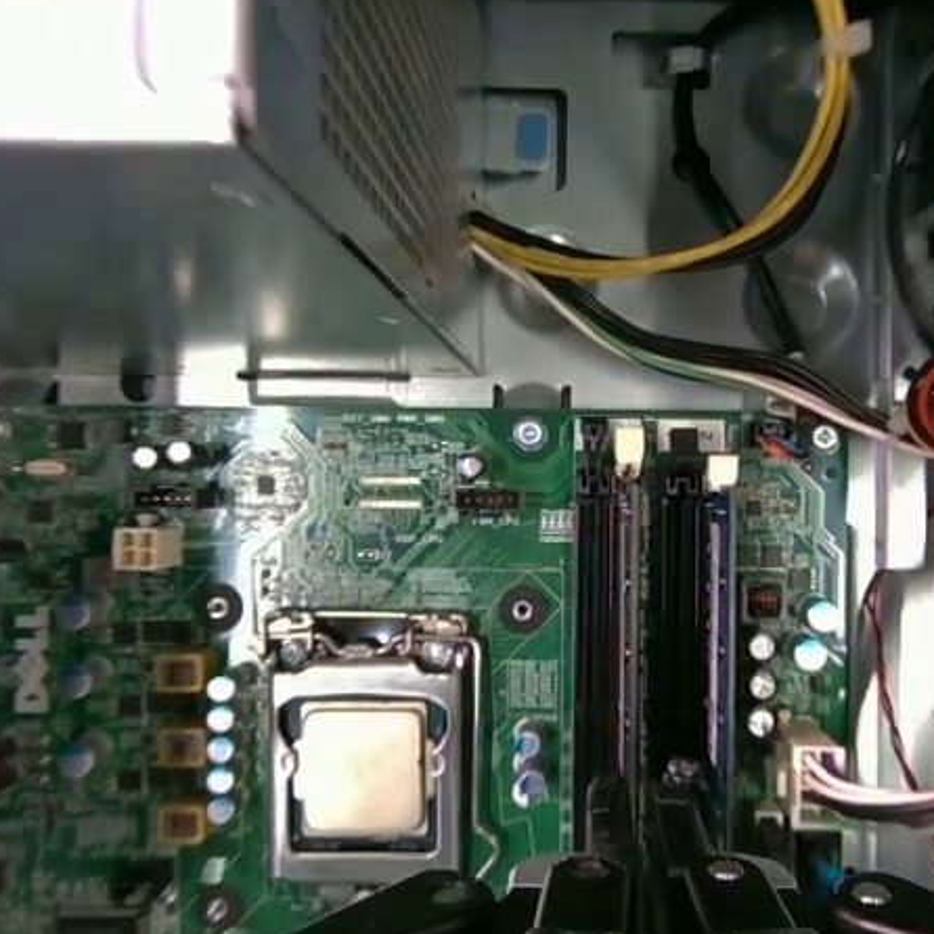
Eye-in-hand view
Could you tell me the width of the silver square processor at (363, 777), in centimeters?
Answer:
3.2cm.
